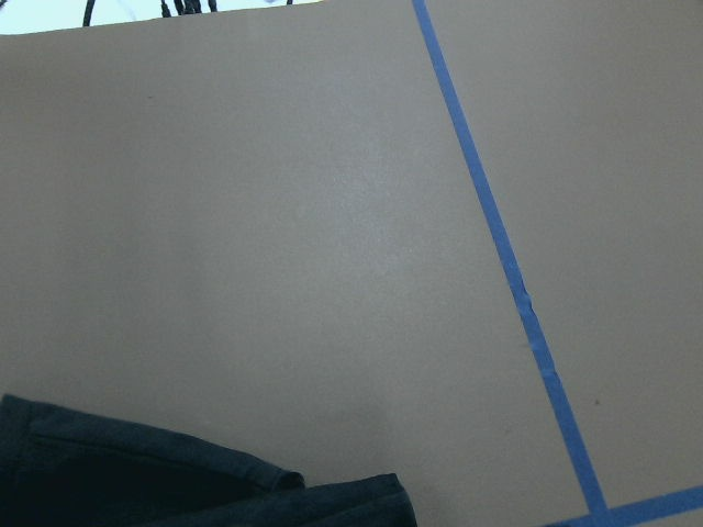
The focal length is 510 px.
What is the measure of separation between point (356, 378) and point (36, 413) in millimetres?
167

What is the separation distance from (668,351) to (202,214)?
0.296 m

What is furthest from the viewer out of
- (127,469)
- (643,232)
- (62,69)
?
(62,69)

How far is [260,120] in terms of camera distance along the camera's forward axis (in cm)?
36.0

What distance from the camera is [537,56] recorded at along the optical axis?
398 millimetres

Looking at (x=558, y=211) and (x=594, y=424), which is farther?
(x=558, y=211)

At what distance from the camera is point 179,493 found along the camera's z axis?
254 mm

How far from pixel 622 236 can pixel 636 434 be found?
0.125 metres

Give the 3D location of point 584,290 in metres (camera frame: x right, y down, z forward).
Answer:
(0.144, 0.018, 0.314)

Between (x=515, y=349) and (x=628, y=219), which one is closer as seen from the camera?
(x=515, y=349)

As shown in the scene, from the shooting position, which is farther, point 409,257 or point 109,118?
point 109,118

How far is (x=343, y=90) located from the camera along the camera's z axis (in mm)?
374

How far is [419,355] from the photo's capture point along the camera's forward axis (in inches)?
11.50

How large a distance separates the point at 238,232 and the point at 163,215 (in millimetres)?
50

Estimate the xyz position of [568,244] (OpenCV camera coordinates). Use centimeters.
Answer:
(13.9, -1.1, 32.8)

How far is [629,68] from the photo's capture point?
397 mm

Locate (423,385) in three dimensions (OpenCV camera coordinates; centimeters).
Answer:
(4.0, 7.0, 28.5)

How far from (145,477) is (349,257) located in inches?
6.43

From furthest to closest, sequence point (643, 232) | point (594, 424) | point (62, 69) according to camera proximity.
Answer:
point (62, 69) → point (643, 232) → point (594, 424)

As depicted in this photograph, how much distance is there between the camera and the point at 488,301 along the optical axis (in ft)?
1.012

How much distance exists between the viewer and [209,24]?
397 millimetres

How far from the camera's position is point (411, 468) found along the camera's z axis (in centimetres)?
26.6

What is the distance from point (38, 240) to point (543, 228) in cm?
31.8
